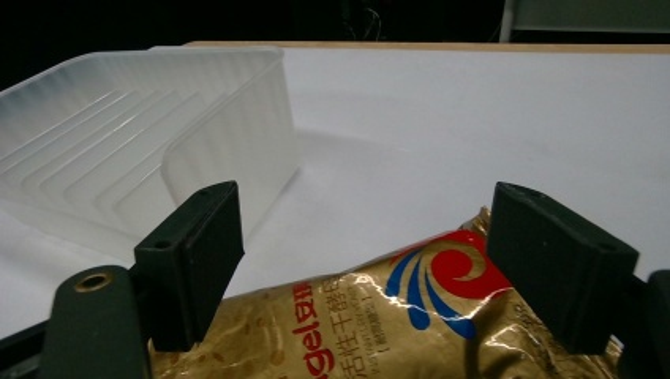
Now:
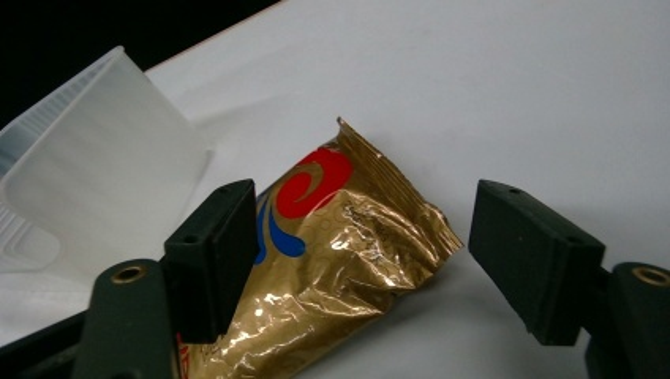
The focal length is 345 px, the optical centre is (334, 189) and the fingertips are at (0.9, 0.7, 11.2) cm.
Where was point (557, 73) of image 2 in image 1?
out of view
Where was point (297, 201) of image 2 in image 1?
[459, 280]
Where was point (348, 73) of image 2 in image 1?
[457, 155]
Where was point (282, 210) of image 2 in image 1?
[442, 283]
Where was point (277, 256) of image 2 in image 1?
[443, 329]
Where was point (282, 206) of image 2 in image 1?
[440, 278]
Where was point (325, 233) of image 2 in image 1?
[493, 324]
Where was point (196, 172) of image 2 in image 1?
[282, 185]
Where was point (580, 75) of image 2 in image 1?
out of view
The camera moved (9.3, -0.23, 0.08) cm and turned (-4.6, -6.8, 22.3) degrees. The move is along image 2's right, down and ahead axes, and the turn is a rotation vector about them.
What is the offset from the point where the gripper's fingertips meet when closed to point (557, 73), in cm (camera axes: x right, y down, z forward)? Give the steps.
In image 1: out of view, so can't triangulate
Depth by eye: about 15.1 cm
Right of the camera = (x - centre x) * depth / focal length = (557 - 334) * 15.1 / 345 = 9.8 cm
Down from the camera = (y - centre y) * depth / focal length = (73 - 189) * 15.1 / 345 = -5.1 cm
From the fingertips = (right, down, depth) - fingertips = (9.8, -5.1, 15.1) - (0.9, 0.7, 11.2) = (8.9, -5.8, 3.9) cm
Would the fingertips close on that exact spot? no
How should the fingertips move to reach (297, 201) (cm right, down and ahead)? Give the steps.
In image 1: (459, 280)
Lens distortion: small
With the camera's turn undone = (459, 280) rotated by (4.6, 6.8, -22.3) degrees = (526, 192)
Shift in x = 526 - 297 = 229 px
Pixels from centre = 526 - 334 = 192 px
Depth = (focal length * move right - pixels from centre * move ahead) / shift = (345 * 9.3 - 192 * 0.08) / 229 = (3208.5 - 15.36) / 229 = 3193.14 / 229 = 13.9 cm
Right of the camera = (x - centre x) * depth / focal length = (297 - 334) * 13.9 / 345 = -1.5 cm
Down from the camera = (y - centre y) * depth / focal length = (201 - 189) * 13.9 / 345 = 0.5 cm
From the fingertips = (right, down, depth) - fingertips = (-1.5, 0.5, 13.9) - (0.9, 0.7, 11.2) = (-2.4, -0.2, 2.7) cm
Would the fingertips close on that exact spot? no
